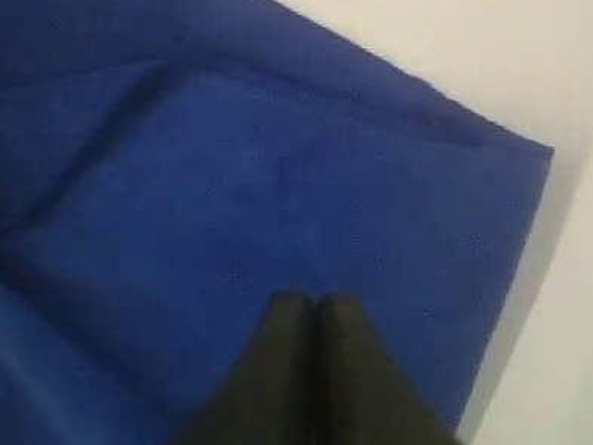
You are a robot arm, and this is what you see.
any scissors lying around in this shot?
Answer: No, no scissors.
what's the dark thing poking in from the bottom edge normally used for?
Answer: It looks like the gripper, which is used for grasping and picking things up.
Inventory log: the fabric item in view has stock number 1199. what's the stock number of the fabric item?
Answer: Stock number 1199.
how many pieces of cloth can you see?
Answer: There is one piece of cloth.
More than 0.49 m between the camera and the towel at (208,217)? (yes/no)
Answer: no
